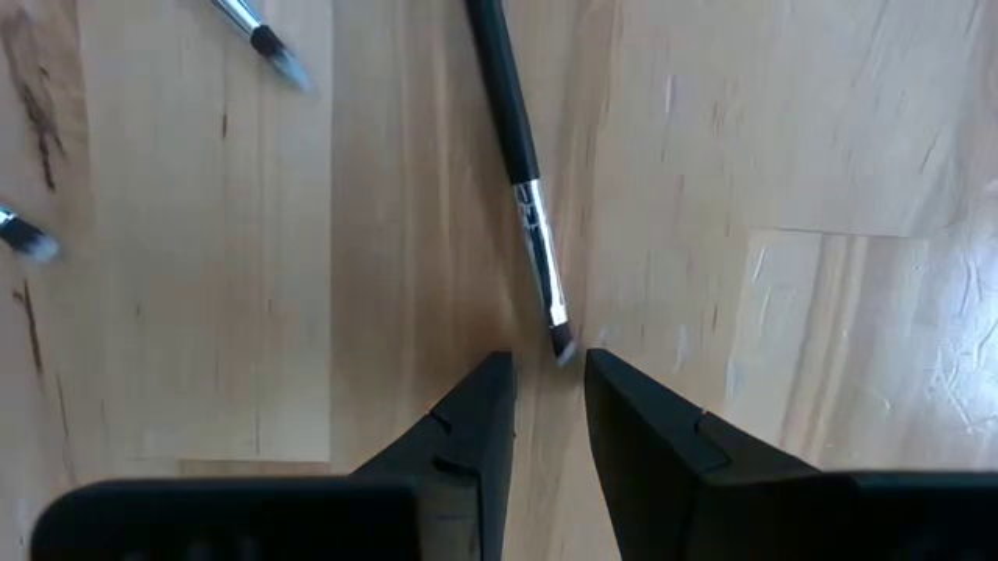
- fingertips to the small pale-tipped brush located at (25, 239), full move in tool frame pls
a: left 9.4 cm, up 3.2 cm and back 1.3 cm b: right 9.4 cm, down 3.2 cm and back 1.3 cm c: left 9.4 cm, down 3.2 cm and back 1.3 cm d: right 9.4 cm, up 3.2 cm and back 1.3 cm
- a
